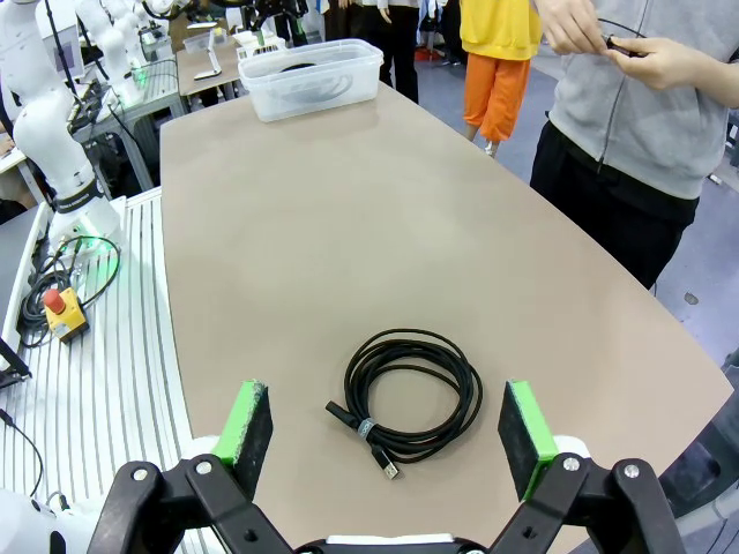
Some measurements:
Q1. For pixel column 508, row 270 and the red emergency-stop button seen at column 57, row 305, which is farther from the camera? Answer in JSON.
A1. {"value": "red emergency-stop button seen at column 57, row 305"}

Q2. For pixel column 236, row 313 and pixel column 314, row 204, which is farther from the camera? Answer in JSON.
A2. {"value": "pixel column 314, row 204"}

Q3. For pixel column 262, row 118 and pixel column 609, row 387, which is farther from the camera? Answer in JSON.
A3. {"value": "pixel column 262, row 118"}

Q4. For pixel column 437, row 98 and pixel column 447, row 395, which is farther from the camera? Answer in JSON.
A4. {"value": "pixel column 437, row 98"}

